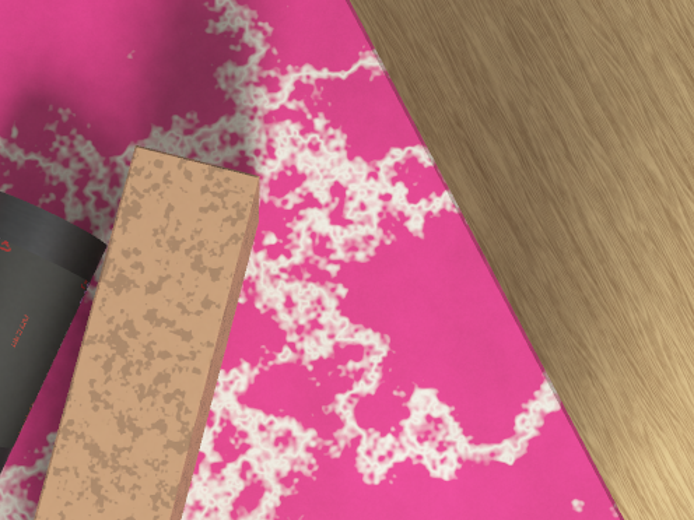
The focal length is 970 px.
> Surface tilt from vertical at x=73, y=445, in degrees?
90
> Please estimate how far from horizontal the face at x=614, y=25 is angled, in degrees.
0
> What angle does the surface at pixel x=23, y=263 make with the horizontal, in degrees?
14
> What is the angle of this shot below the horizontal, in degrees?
80
